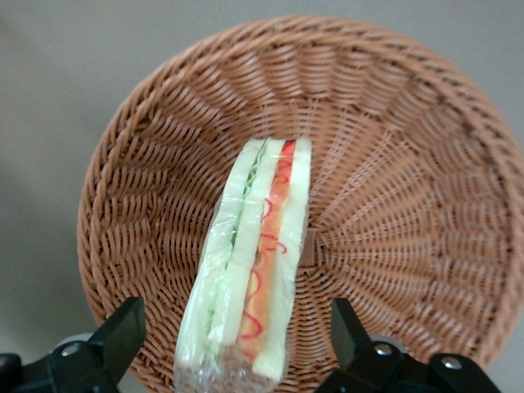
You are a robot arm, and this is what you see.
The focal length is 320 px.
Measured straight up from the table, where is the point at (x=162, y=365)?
It's 4.6 cm up.
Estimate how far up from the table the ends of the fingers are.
The drop is 9.8 cm.
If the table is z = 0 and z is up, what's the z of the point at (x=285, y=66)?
Its height is 3.5 cm.
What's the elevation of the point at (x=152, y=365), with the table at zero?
It's 4.9 cm up.
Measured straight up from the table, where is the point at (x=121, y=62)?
It's 0.0 cm up.
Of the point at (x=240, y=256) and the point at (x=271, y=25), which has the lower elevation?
It's the point at (x=271, y=25).
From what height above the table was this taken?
The camera is at 24.6 cm.
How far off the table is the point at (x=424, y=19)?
Its height is 0.0 cm.
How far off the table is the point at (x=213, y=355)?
Its height is 13.0 cm.
